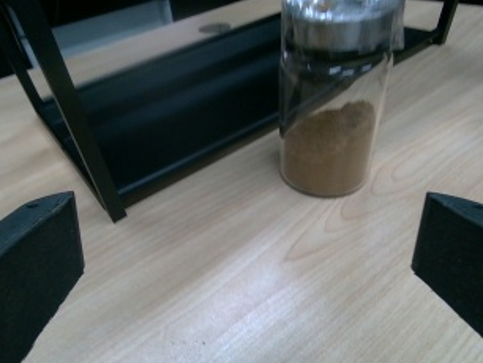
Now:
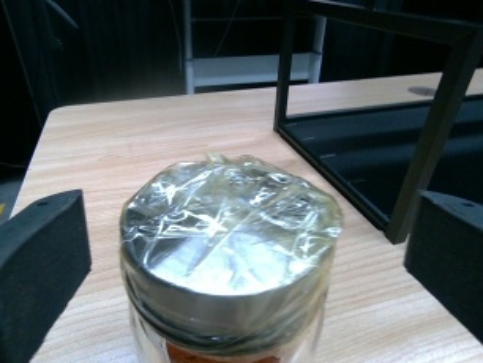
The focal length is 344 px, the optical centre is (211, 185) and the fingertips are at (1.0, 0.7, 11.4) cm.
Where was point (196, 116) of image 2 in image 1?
out of view
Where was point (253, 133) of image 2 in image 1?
[13, 126]
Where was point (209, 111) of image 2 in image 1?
out of view
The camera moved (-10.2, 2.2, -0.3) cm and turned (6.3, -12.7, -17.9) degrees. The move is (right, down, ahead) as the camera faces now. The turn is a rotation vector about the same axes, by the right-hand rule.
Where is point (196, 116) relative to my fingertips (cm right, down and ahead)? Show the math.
Match in image 1: out of view, so can't triangulate
Depth ≈ 32.9 cm
Right of the camera = (x - centre x) * depth / focal length = (196 - 211) * 32.9 / 344 = -1.4 cm
Down from the camera = (y - centre y) * depth / focal length = (116 - 185) * 32.9 / 344 = -6.6 cm
Offset = (right, down, depth) - fingertips = (-1.4, -6.6, 32.9) - (1.0, 0.7, 11.4) = (-2.4, -7.3, 21.5) cm
Between the fingers? no
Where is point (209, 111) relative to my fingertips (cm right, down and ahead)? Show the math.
Match in image 1: out of view, so can't triangulate
Depth ≈ 34.1 cm
Right of the camera = (x - centre x) * depth / focal length = (209 - 211) * 34.1 / 344 = -0.2 cm
Down from the camera = (y - centre y) * depth / focal length = (111 - 185) * 34.1 / 344 = -7.3 cm
Offset = (right, down, depth) - fingertips = (-0.2, -7.3, 34.1) - (1.0, 0.7, 11.4) = (-1.2, -8.0, 22.7) cm
Between the fingers? no
